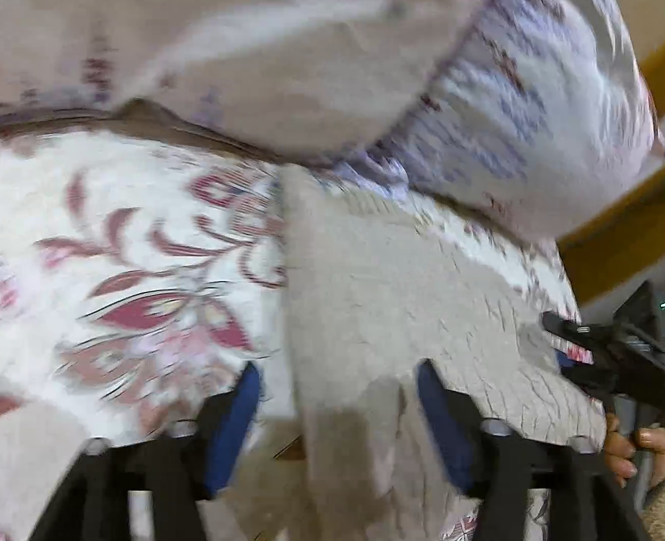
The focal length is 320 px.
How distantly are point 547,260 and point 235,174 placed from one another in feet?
1.68

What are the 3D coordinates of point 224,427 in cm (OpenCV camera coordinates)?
(-2.9, 4.2, 7.4)

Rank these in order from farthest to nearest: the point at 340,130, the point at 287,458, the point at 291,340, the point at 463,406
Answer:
the point at 340,130
the point at 291,340
the point at 287,458
the point at 463,406

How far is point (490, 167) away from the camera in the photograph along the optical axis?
0.896 feet

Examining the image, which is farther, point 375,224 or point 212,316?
point 375,224

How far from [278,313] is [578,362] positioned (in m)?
0.25

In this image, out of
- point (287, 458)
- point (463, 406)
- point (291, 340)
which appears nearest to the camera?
point (463, 406)

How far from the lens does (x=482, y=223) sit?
1.137 feet

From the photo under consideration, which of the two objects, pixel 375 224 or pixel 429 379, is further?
pixel 375 224

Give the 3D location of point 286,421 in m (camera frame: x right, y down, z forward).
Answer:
(-0.021, 0.068, 0.130)

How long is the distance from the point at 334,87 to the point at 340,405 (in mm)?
182

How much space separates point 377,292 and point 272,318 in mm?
58

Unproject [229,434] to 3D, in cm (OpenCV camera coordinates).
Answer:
(-2.9, 4.4, 7.5)

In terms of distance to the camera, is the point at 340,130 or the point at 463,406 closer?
the point at 463,406

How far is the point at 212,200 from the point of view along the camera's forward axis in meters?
0.16

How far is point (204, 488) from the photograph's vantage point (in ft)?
0.18

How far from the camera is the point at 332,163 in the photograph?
0.23 metres

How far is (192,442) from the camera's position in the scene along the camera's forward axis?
0.07 metres

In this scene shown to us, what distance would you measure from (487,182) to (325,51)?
8.57 inches

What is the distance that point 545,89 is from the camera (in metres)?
0.20

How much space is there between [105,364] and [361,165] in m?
0.22

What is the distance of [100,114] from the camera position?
0.478ft

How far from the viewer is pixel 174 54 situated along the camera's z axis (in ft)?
0.42
